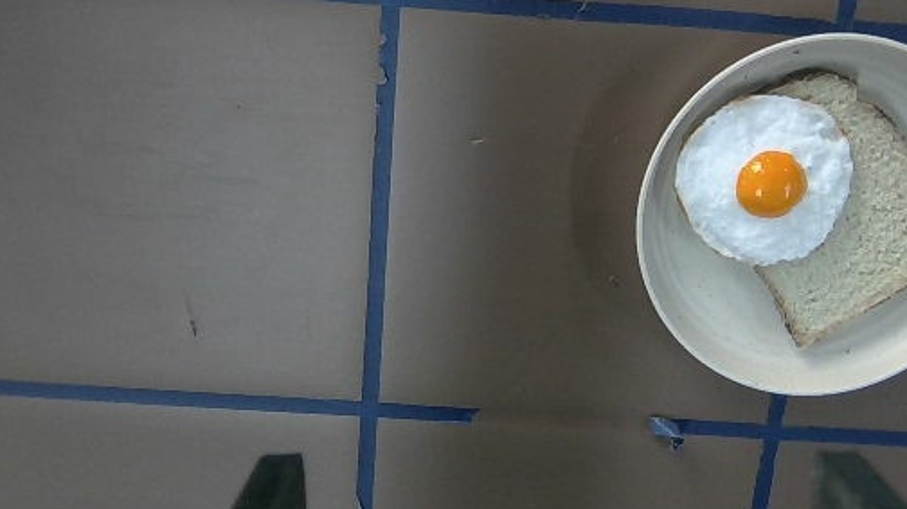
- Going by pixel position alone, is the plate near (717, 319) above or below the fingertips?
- above
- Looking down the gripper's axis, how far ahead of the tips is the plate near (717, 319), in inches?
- 12.1 in
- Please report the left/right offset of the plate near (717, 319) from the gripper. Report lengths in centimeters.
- 11.8 cm right
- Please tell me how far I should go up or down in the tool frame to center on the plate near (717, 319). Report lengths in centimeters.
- 5.7 cm down
